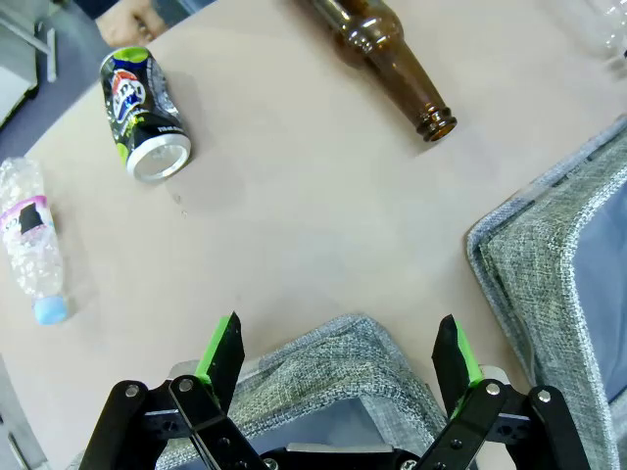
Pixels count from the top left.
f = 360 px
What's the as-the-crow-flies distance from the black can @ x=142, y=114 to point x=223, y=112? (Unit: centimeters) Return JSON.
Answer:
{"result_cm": 6.7}
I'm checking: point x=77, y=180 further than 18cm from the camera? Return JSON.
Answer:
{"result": true}
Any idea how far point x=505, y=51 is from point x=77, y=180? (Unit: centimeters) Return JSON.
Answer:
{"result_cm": 40.1}
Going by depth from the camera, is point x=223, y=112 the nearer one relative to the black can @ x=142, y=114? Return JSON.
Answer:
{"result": false}
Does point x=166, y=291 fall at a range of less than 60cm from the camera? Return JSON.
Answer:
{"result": true}
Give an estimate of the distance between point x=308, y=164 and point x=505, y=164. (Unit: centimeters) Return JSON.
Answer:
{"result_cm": 14.6}
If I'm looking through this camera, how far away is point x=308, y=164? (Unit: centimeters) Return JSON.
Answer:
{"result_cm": 25.2}
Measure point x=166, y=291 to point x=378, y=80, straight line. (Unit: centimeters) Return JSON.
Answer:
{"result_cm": 22.2}
